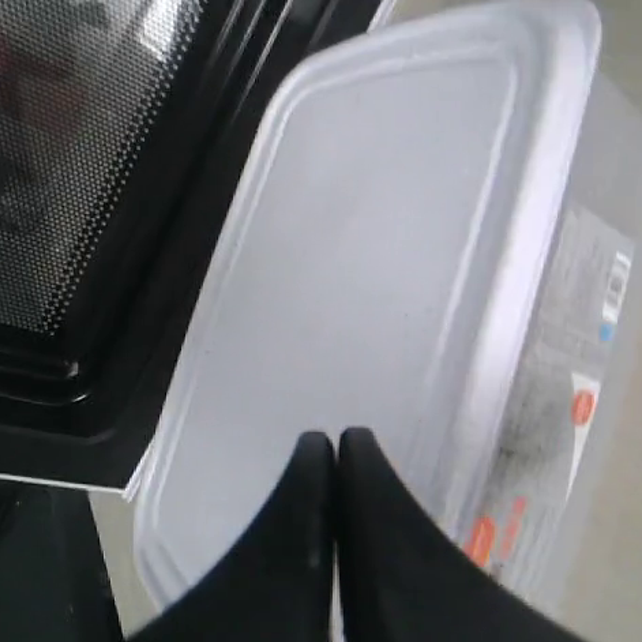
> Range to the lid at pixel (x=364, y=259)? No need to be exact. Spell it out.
Seven inches.
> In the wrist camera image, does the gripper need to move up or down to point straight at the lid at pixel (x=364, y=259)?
Up.
